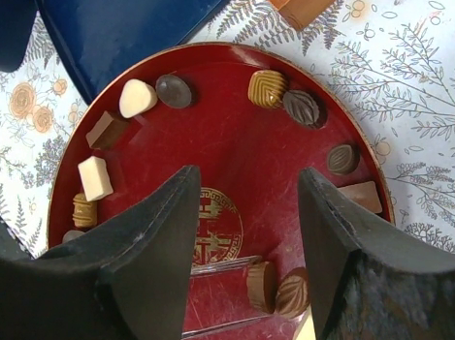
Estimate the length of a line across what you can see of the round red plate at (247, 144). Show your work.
True size ≈ 17.1 cm
Edges: (214, 261), (242, 47)
Size in the image = √((242 − 214)² + (261 − 47)²) = 216 px
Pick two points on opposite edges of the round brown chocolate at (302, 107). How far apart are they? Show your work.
True size ≈ 3.3 cm
Edges: (286, 92), (319, 124)
Size in the image = √((319 − 286)² + (124 − 92)²) = 46 px
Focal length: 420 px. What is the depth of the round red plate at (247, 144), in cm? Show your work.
Depth = focal length × true size ÷ size in the image = 420 × 17.1 ÷ 216 = 33.3 cm
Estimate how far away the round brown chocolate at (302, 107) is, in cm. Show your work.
Depth = focal length × true size ÷ size in the image = 420 × 3.3 ÷ 46 = 30.1 cm
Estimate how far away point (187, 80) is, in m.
0.36
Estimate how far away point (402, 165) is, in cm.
28.9
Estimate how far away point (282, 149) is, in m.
0.32
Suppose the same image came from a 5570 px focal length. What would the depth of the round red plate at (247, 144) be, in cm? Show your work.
Depth = focal length × true size ÷ size in the image = 5570 × 17.1 ÷ 216 = 441.0 cm
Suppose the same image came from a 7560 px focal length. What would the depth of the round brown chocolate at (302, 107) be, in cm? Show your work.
Depth = focal length × true size ÷ size in the image = 7560 × 3.3 ÷ 46 = 542.3 cm
